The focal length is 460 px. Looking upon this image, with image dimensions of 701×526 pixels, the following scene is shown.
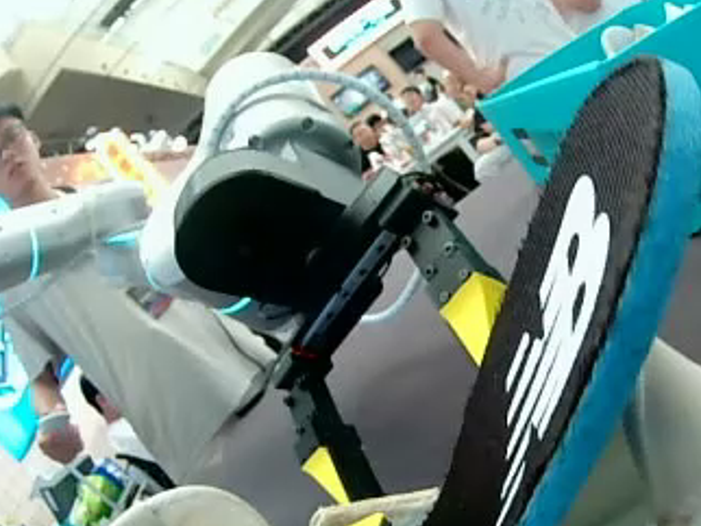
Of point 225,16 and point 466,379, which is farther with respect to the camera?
point 225,16

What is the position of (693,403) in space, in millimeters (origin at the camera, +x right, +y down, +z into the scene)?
(74, 28, 75)

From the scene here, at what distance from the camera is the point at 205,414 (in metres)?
0.890

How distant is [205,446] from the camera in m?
0.882

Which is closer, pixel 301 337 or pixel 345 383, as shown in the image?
pixel 301 337

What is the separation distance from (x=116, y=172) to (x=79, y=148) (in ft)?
4.569

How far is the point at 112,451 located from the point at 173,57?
6.284 meters

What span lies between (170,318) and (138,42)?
639.1cm

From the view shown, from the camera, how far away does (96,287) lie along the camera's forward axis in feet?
2.883

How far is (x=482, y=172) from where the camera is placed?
2.210 metres

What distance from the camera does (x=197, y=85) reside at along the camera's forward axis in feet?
22.295

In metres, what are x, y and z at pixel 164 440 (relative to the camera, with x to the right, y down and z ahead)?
(-0.415, 0.353, 0.877)

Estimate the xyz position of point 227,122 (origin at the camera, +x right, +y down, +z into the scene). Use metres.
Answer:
(-0.088, -0.099, 0.303)

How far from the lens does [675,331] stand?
0.213m

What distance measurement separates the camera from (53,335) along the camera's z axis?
0.872 meters

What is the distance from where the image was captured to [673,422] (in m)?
0.075

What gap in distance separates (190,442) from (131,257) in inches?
17.30

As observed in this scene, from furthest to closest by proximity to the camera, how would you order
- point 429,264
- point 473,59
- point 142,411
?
point 473,59
point 142,411
point 429,264

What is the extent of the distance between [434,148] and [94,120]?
209.52 inches

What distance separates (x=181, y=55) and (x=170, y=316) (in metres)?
6.746

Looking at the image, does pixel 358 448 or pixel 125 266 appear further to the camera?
pixel 125 266

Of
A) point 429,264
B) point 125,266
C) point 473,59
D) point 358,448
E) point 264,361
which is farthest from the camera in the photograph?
point 473,59

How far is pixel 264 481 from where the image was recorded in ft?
1.629
